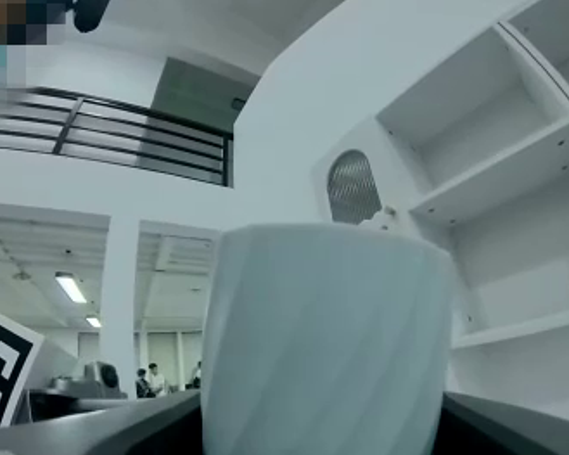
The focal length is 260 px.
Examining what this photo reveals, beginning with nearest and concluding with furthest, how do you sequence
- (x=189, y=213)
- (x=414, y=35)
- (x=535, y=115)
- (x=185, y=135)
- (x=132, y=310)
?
(x=535, y=115), (x=414, y=35), (x=132, y=310), (x=189, y=213), (x=185, y=135)

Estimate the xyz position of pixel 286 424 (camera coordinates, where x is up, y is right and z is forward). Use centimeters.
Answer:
(-5.4, -0.1, 6.0)

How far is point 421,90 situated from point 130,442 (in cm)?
80.1

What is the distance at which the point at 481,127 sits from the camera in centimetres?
62.6

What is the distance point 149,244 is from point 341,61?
2.117 metres

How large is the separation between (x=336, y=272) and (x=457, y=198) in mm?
592

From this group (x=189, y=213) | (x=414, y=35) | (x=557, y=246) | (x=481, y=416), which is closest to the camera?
(x=481, y=416)

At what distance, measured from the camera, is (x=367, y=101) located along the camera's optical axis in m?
1.083

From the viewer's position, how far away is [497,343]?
495mm

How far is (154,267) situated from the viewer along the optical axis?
2782mm

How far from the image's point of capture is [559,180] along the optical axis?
0.429 m

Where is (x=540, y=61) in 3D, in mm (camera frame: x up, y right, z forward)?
(352, 467, 327)

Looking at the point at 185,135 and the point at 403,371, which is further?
the point at 185,135

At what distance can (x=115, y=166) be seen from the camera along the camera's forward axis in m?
1.990

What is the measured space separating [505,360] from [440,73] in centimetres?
76.5

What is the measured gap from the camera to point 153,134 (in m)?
2.598

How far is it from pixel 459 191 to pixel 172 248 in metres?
2.456

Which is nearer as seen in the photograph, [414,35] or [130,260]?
[414,35]

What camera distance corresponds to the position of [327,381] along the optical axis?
0.060 m

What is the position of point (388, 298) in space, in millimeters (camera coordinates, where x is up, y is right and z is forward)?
(-19, 28, 65)

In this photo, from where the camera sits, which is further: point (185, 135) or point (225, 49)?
point (225, 49)

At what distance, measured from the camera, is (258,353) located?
6.7 cm

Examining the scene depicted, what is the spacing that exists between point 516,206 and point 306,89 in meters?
1.399
